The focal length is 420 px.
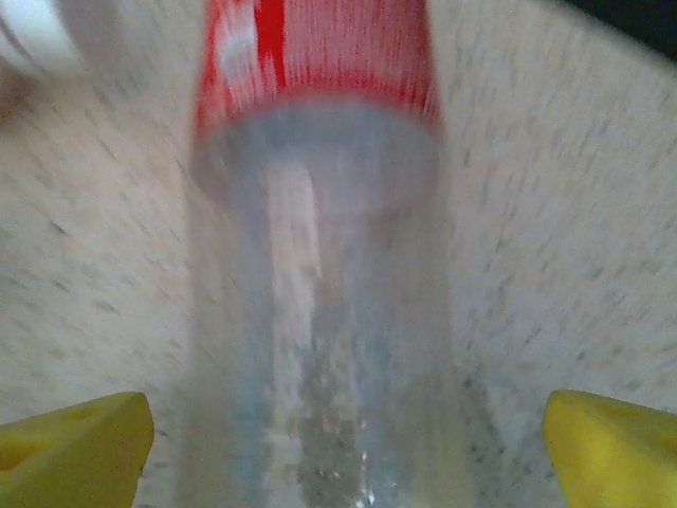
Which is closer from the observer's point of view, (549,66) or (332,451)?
(332,451)

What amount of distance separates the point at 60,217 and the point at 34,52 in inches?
2.04

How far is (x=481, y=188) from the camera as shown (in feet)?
0.459

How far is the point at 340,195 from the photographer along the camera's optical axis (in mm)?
137

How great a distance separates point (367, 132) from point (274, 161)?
0.033 meters

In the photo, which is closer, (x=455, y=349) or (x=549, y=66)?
(x=455, y=349)

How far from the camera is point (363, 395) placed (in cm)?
12.5

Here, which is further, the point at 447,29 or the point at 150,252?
the point at 447,29

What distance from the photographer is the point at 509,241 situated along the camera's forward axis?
13.7 cm

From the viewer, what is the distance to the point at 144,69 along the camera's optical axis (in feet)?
0.468

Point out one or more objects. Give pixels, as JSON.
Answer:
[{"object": "red label", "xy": [319, 53]}]

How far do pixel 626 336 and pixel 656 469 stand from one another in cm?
8.4

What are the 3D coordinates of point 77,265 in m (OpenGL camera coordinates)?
(-0.082, -0.002, -0.129)

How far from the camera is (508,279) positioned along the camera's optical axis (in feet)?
0.441

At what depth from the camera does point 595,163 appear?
144 millimetres

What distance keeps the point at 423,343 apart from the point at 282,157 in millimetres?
76

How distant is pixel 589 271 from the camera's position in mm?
136

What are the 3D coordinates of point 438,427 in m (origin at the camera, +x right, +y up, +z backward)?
(0.030, -0.051, -0.124)
